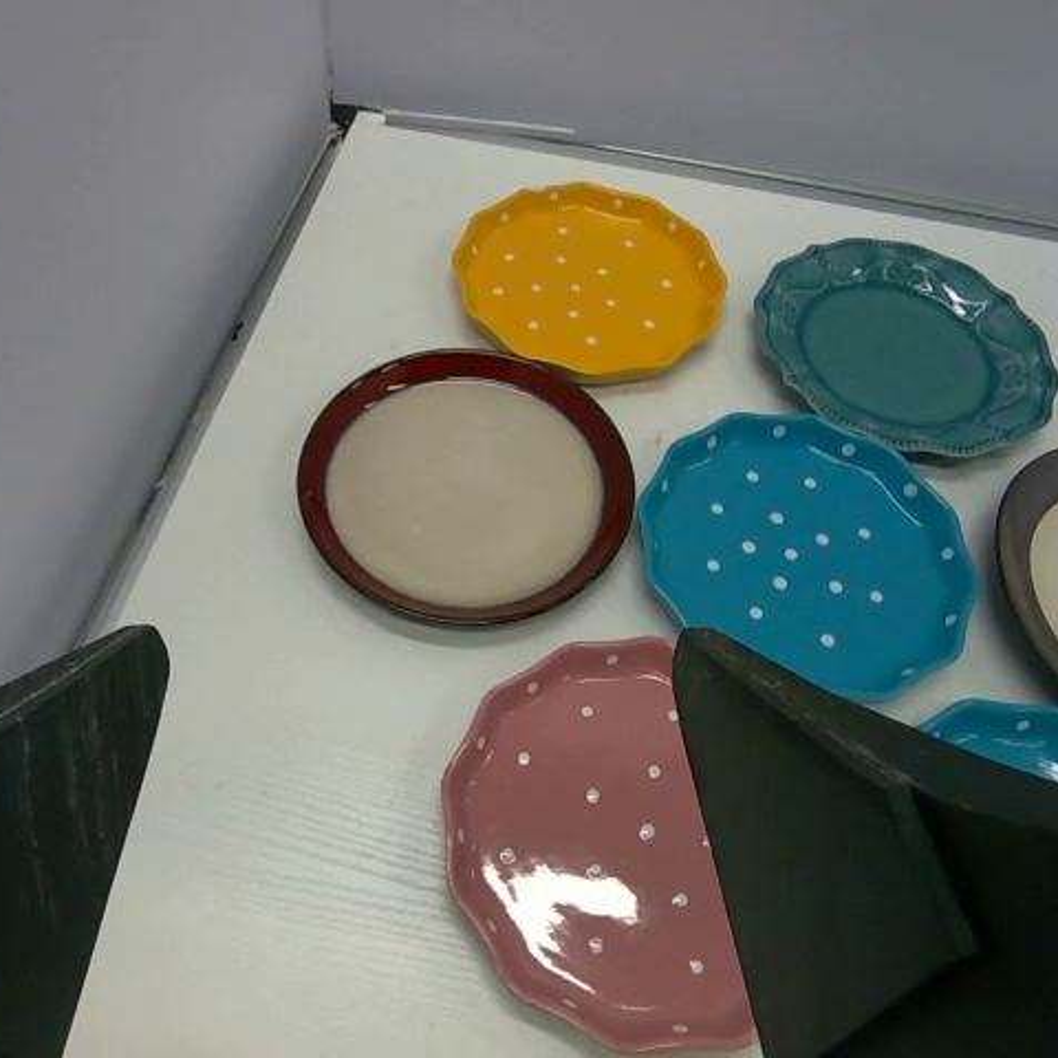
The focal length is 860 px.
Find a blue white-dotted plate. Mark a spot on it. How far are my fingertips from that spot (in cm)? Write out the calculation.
Where the fingertips would meet: at (420, 641), depth ~ 14.9 cm
Blue white-dotted plate: at (796, 538), depth ~ 51.6 cm
Forward = object depth - fingertip depth = 51.6 - 14.9 = 36.7 cm
Right of the fingertips ~ 21.3 cm
Down from the fingertips ~ -2.0 cm
Straight-line distance = sqrt(forward**2 + right**2 + down**2) = sqrt(36.7**2 + 21.3**2 + (-2.0)**2) = 42.5 cm
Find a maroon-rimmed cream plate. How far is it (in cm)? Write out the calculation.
Pixel: (448, 364)
Edges: (298, 488), (633, 488)
Size in the image = 633 - 298 = 335 px
True size ~ 20.1 cm
Depth = focal length * true size / size in the image = 860 * 20.1 / 335 = 51.6 cm
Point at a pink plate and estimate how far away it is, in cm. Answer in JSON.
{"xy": [580, 869], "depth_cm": 42.1}
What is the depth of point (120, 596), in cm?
49.8
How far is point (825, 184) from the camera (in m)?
0.71
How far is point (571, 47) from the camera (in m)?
0.68
